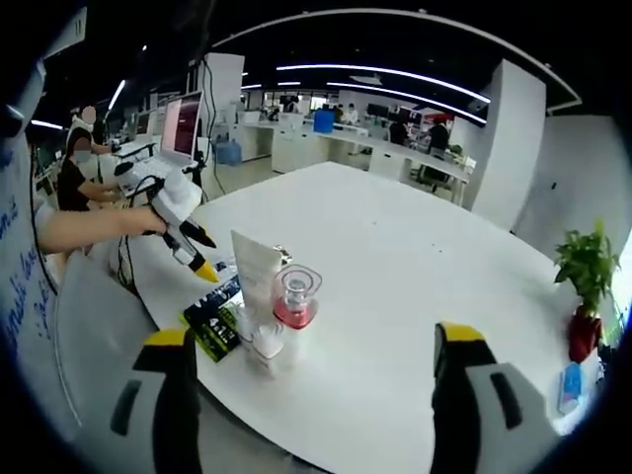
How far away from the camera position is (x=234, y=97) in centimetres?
338.1

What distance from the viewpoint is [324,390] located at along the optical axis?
21.9 cm

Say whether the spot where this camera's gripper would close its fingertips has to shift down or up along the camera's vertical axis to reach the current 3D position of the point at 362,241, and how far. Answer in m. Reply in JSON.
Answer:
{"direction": "up", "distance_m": 0.040}

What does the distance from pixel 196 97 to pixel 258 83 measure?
228.01 inches

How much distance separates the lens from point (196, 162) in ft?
1.82

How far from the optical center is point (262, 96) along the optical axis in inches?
185.82

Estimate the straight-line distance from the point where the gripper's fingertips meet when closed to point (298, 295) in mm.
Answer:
53

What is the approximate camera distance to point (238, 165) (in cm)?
331.8

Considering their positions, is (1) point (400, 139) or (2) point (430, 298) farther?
(1) point (400, 139)

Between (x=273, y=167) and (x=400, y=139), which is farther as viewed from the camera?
(x=400, y=139)

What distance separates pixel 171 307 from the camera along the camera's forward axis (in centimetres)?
28.7

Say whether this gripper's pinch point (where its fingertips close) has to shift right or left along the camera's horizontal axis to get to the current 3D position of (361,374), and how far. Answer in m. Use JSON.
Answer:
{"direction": "right", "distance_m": 0.056}

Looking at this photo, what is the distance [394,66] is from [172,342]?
17.050 feet

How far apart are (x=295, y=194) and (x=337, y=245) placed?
1.031 ft

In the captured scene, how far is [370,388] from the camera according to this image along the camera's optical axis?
0.22 m

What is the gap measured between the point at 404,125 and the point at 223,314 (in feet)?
14.94

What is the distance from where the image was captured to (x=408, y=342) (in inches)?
11.37

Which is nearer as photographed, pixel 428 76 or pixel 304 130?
pixel 304 130

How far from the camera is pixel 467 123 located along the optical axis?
3633mm

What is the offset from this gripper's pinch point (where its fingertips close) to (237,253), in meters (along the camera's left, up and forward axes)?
(0.087, 0.038, 0.065)

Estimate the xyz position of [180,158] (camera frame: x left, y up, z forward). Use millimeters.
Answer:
(461, 264, 566)

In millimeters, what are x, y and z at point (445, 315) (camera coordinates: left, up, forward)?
(-265, -162, 335)

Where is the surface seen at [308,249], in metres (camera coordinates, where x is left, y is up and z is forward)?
(0.014, -0.032, 0.476)

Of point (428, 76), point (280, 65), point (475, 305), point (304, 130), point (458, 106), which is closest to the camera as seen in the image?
point (475, 305)

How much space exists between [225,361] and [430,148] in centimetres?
370.2

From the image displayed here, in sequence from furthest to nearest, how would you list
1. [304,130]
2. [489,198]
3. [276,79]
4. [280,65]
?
[276,79], [280,65], [304,130], [489,198]

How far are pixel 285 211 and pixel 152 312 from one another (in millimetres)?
454
